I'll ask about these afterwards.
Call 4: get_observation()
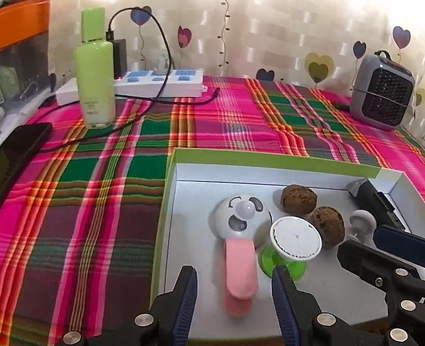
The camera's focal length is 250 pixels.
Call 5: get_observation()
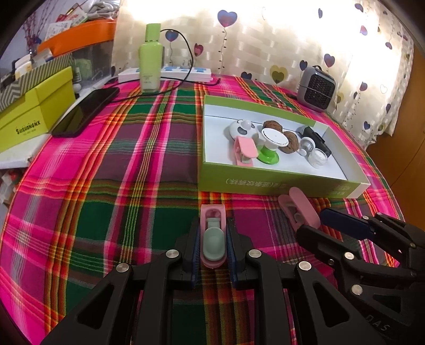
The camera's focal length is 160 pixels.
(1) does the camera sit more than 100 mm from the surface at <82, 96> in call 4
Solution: Yes.
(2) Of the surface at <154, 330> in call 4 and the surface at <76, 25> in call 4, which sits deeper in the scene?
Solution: The surface at <76, 25> in call 4.
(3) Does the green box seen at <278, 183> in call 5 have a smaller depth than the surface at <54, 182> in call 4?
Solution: Yes.
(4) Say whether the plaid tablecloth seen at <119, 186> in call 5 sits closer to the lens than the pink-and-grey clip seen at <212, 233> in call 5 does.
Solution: No.
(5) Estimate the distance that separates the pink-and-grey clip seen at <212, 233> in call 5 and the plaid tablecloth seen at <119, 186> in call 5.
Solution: 100 mm.
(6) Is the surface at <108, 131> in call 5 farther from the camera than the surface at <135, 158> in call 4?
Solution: No.
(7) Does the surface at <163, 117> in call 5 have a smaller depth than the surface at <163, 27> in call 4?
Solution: Yes.
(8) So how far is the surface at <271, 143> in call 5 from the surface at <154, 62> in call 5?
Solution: 269 mm.
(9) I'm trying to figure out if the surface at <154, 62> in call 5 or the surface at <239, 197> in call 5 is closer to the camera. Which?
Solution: The surface at <239, 197> in call 5.
